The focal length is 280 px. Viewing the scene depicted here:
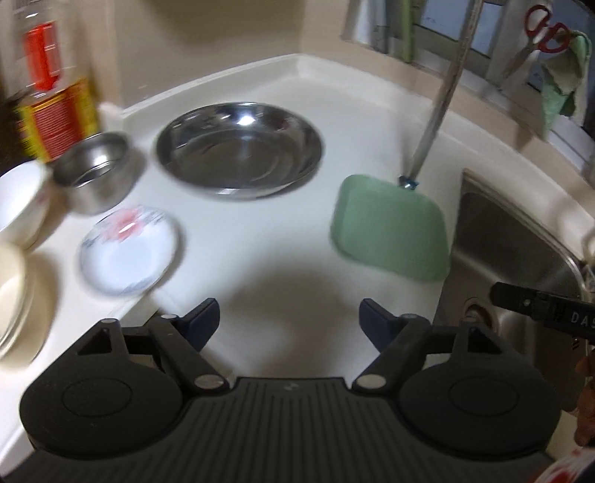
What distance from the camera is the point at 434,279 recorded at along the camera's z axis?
274 mm

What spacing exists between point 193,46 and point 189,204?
27.6 centimetres

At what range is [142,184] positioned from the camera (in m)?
0.30

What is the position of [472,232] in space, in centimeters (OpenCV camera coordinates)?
(39.3, -0.7, 50.6)

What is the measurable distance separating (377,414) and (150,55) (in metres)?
0.44

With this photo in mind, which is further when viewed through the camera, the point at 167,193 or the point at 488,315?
the point at 488,315

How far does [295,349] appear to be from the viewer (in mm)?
210

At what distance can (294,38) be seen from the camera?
0.54 metres

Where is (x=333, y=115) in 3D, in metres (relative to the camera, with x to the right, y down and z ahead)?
(0.082, -0.227, 0.486)

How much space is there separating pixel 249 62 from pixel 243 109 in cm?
18.9

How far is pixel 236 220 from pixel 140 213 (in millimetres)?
104

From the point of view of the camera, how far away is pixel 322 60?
22.55 inches

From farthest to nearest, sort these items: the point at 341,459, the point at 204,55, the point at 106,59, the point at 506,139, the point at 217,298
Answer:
the point at 506,139 → the point at 204,55 → the point at 106,59 → the point at 217,298 → the point at 341,459

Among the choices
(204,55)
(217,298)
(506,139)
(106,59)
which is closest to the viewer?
(217,298)

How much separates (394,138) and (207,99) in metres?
0.35

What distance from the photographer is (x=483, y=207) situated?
1.516ft

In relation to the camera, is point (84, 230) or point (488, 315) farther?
point (488, 315)

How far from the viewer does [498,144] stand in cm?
46.0

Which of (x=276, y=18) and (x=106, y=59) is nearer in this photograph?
(x=106, y=59)

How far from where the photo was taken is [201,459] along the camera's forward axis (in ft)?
0.12

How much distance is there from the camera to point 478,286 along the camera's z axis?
1.705 feet

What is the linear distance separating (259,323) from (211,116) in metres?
0.31

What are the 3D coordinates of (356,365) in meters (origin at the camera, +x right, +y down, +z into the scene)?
(0.055, 0.107, 0.207)
